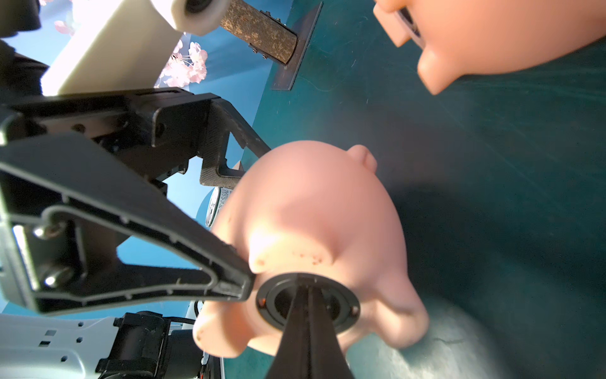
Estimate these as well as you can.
I need to know if the point at (216, 319) is closer than 8 inches to the camera. Yes or no?
Yes
distance camera the point at (509, 250)
Round it.
4 inches
distance from camera to the point at (299, 121)? Round it.
12 inches
